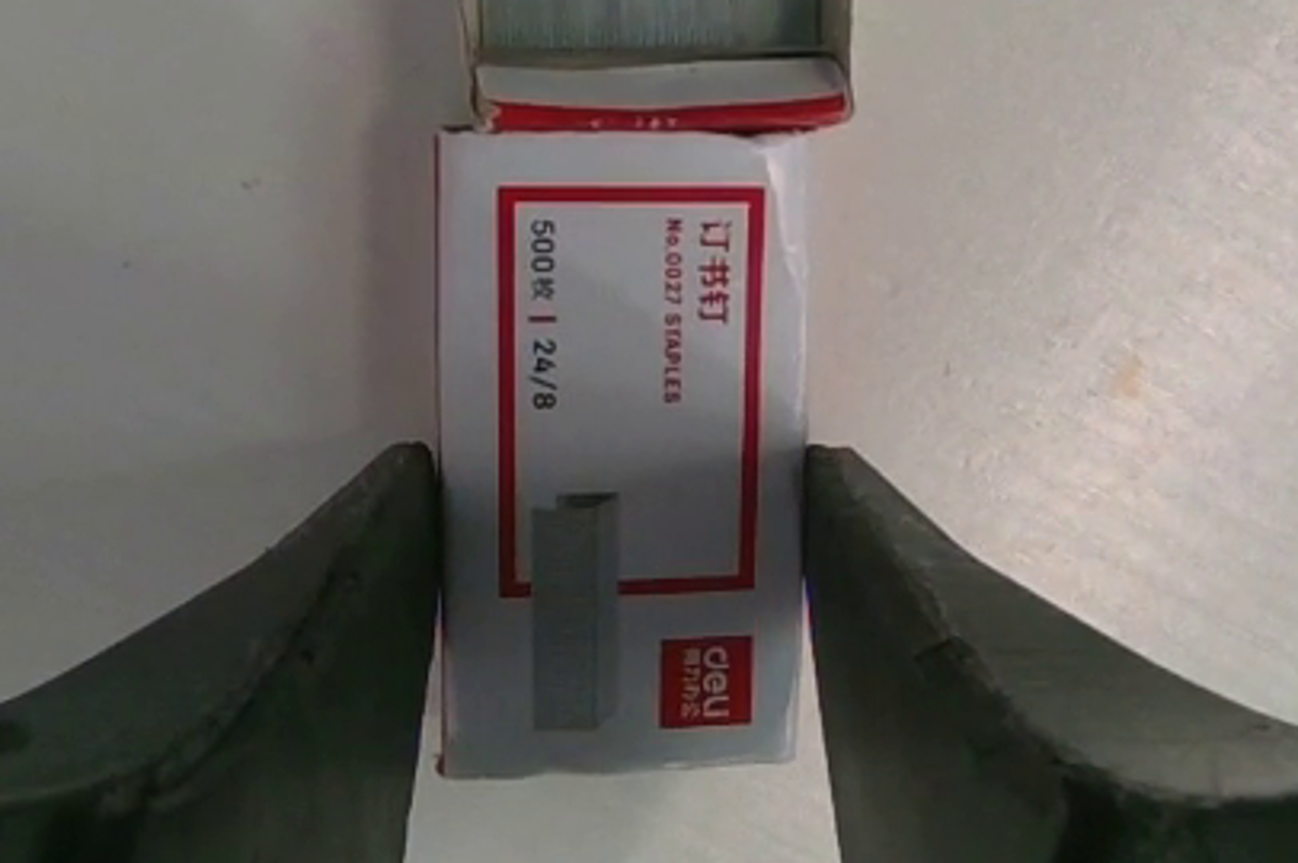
**How wide should I open the fingers to get around the box at column 621, row 238?**
About 3.6 centimetres.

**i need the depth for the box at column 621, row 238**
It's 13.6 centimetres away.

**how long is the box at column 621, row 238**
6.6 centimetres or so.

